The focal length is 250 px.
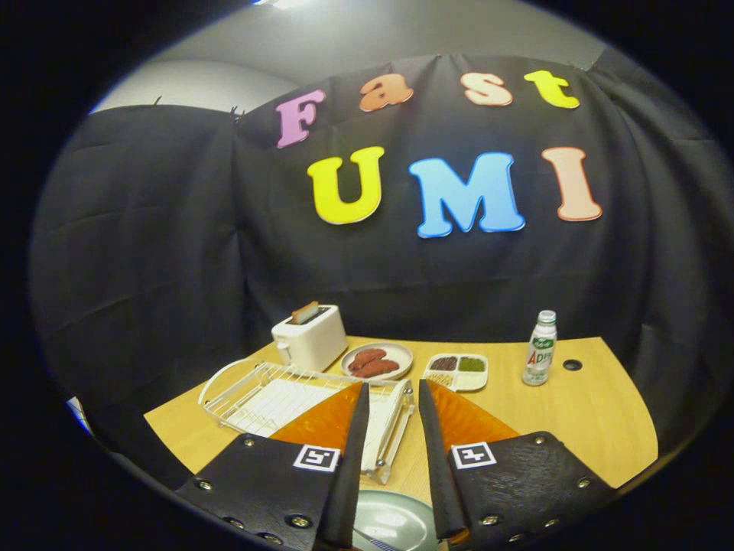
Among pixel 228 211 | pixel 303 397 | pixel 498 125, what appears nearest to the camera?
pixel 303 397

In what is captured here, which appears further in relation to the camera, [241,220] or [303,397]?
[241,220]

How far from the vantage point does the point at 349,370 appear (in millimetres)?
637

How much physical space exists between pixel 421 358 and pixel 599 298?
2.192 ft

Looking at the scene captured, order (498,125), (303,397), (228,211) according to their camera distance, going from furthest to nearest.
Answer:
1. (228,211)
2. (498,125)
3. (303,397)

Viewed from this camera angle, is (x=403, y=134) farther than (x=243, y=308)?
No

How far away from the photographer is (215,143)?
0.844m

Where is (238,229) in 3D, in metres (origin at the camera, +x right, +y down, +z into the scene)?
(-0.599, -0.242, 1.035)

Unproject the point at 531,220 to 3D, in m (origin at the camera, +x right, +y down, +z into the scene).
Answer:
(0.512, -0.210, 0.651)

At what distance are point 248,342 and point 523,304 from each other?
1142mm

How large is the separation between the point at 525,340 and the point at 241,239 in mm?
1264

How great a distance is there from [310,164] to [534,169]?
82.1 centimetres

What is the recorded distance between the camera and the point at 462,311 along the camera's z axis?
79.1 cm

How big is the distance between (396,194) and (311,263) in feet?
1.439

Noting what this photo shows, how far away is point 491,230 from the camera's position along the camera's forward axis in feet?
2.333

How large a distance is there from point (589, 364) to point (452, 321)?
49.3 centimetres

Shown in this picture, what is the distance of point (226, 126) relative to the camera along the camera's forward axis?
2.844 ft

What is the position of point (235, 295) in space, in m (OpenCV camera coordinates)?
(-0.586, 0.092, 1.004)

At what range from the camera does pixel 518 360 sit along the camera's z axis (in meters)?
0.548

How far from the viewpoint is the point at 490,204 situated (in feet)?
2.283

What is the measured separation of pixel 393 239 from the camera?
838 mm

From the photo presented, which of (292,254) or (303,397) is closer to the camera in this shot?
(303,397)

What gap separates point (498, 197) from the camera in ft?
2.230
